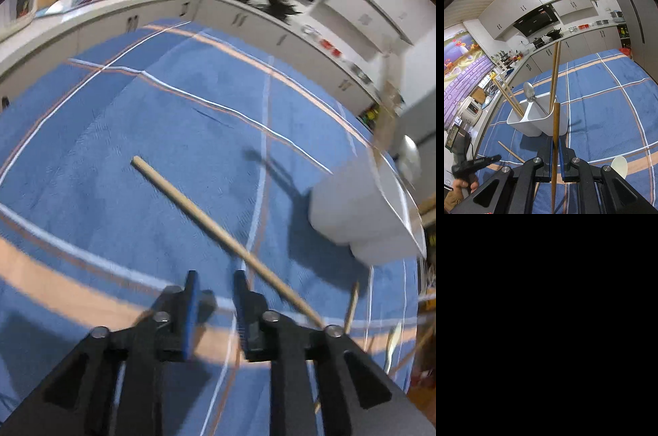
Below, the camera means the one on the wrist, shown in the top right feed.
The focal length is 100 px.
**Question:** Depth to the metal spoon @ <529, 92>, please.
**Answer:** 25.7cm

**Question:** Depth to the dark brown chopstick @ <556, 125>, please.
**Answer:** 11.0cm

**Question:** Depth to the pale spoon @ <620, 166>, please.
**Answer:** 13.4cm

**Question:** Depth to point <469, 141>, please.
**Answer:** 66.6cm

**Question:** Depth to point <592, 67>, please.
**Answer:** 39.3cm

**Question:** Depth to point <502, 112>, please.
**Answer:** 55.1cm

